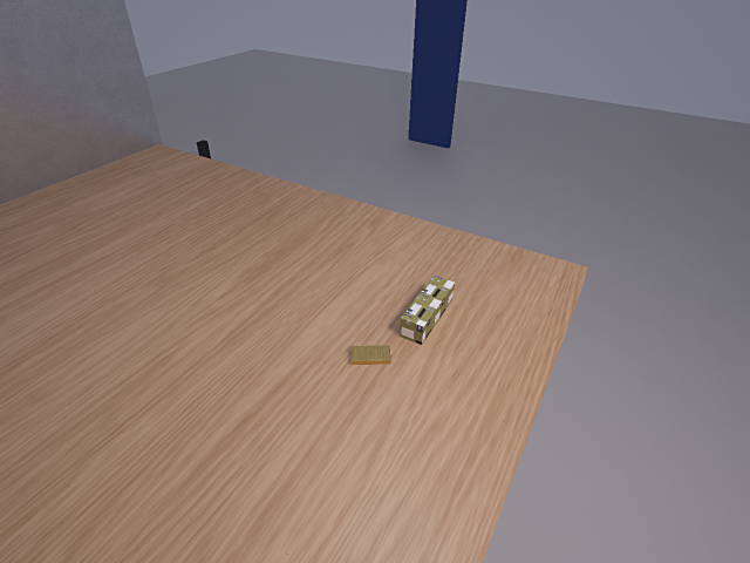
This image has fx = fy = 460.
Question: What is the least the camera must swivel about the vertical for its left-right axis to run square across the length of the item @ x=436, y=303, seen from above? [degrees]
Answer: About 29°

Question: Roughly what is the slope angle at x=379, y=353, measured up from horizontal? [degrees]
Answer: About 1°

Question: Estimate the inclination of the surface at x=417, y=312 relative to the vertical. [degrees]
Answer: About 90°

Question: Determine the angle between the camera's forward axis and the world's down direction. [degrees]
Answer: About 53°

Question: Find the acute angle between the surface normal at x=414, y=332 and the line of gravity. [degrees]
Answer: About 90°

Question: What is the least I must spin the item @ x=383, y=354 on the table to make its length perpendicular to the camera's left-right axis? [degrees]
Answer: About 87°

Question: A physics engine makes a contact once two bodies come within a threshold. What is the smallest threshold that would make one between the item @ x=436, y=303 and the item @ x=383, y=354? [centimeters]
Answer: About 3.1 cm

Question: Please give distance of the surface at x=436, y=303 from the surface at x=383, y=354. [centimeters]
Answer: About 11.7 cm

